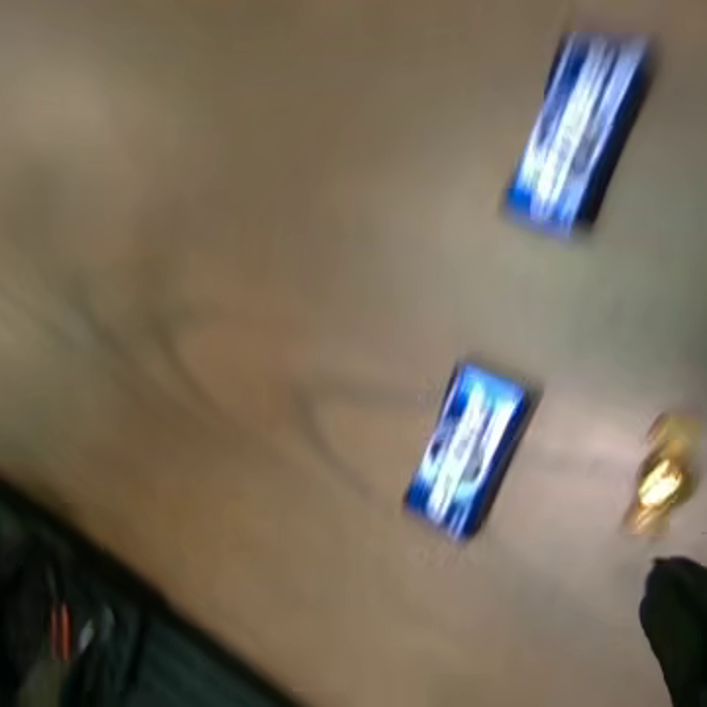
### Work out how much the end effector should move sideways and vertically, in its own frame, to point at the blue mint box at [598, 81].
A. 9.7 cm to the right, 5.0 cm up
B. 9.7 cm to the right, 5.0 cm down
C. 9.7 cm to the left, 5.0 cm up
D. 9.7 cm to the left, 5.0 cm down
A. 9.7 cm to the right, 5.0 cm up

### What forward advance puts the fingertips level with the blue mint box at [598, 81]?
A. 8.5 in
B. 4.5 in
A. 8.5 in

